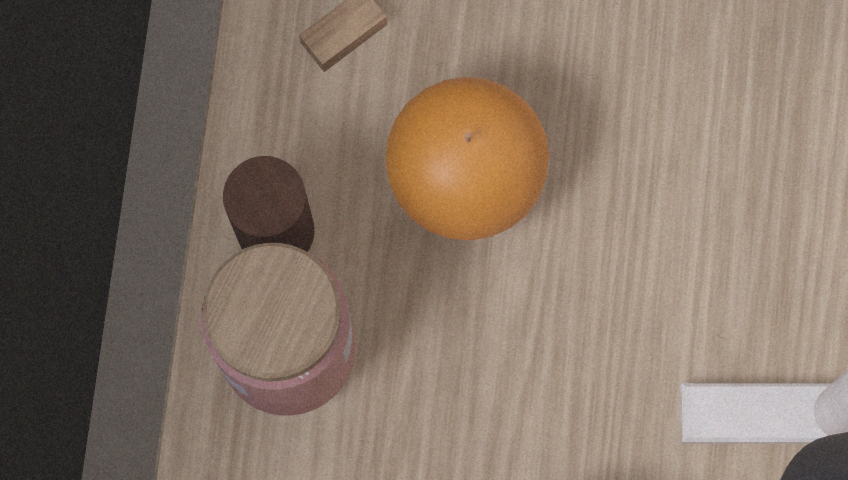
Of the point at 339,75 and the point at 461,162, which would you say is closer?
the point at 461,162

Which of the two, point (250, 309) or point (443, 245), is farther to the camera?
point (443, 245)

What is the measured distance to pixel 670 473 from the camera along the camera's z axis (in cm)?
121.0

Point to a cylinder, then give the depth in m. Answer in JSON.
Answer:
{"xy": [268, 204], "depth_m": 1.156}

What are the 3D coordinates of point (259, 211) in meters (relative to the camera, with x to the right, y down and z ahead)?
(-0.080, -0.014, 1.156)

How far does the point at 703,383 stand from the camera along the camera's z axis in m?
1.209

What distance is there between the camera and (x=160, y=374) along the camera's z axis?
81.01 inches

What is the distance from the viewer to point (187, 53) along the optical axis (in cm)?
211.6

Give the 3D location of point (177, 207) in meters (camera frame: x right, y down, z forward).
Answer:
(-0.216, -0.029, 2.087)

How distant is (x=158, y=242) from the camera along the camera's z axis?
6.828ft

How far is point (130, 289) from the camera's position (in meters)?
2.073

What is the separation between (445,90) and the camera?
1.185 metres

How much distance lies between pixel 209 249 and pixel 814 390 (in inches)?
12.55

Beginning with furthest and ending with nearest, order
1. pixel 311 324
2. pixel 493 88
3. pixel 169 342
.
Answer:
pixel 169 342
pixel 493 88
pixel 311 324

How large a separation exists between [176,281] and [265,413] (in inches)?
34.17

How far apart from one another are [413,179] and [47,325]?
0.692 metres

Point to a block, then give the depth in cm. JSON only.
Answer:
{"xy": [342, 31], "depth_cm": 124.3}

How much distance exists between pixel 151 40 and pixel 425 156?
98.7cm

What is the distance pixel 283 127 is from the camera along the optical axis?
49.16 inches
